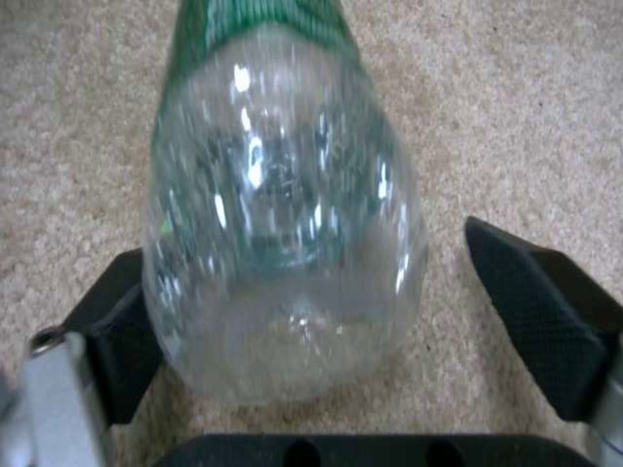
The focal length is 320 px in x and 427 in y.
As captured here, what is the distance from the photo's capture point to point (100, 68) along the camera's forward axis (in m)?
0.159

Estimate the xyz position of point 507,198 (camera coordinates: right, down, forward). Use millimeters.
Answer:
(96, -13, 151)

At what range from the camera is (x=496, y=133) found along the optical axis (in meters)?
0.166

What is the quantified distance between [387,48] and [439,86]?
34 mm

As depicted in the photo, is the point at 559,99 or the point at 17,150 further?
the point at 559,99

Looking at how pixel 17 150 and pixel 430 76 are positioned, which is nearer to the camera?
pixel 17 150

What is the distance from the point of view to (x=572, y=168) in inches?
6.40

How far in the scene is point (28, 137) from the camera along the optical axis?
14.0 cm

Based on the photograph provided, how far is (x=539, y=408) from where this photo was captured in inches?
4.62

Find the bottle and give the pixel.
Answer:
(279,195)

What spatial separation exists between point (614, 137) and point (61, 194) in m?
0.283

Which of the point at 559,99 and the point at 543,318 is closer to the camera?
the point at 543,318

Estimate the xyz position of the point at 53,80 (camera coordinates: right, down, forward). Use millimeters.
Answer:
(-126, -57, 153)

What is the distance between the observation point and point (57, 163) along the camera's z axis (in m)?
0.138

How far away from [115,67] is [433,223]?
16.8 centimetres

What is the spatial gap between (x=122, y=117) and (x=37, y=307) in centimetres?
7.2

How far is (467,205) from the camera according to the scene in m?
0.147

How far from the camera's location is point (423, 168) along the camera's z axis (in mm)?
152
